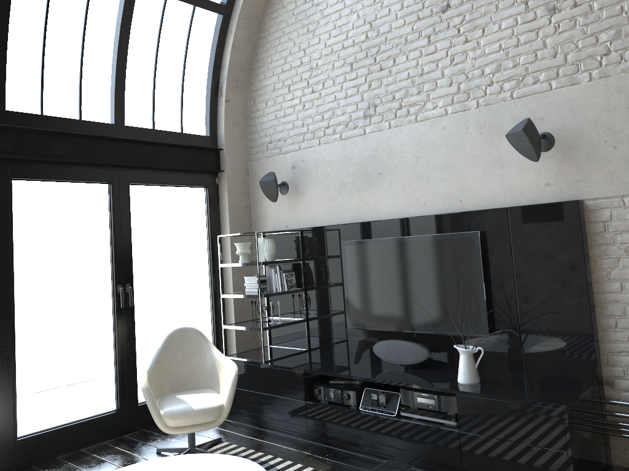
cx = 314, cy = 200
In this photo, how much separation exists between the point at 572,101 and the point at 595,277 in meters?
1.20

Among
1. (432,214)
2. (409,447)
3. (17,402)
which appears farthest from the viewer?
(17,402)

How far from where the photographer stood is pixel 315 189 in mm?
5292

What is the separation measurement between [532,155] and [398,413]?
205 centimetres

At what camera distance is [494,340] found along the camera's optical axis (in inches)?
156

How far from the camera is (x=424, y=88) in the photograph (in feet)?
14.7

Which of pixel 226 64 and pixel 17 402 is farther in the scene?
pixel 17 402

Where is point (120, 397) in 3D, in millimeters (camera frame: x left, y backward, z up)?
(1704, -4764, -1733)

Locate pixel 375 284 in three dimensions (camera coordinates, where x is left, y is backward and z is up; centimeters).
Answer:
(-51, -460, -72)

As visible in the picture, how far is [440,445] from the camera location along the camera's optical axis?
3.56 meters

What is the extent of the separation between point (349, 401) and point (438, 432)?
0.80 meters

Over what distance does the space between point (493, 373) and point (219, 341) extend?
286 centimetres

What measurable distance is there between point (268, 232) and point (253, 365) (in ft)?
3.91

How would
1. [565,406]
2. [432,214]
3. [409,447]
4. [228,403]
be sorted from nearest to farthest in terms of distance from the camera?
[565,406], [409,447], [228,403], [432,214]

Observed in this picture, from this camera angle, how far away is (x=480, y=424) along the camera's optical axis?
3377mm

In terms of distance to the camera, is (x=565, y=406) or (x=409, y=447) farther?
(x=409, y=447)

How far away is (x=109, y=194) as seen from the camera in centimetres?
492

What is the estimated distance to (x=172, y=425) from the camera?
382cm

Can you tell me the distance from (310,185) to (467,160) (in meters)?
1.67

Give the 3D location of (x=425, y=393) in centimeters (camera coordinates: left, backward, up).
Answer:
(-75, -370, -132)

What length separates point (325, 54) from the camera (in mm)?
5236

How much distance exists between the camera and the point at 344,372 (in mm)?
4190

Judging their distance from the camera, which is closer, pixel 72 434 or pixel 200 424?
pixel 200 424
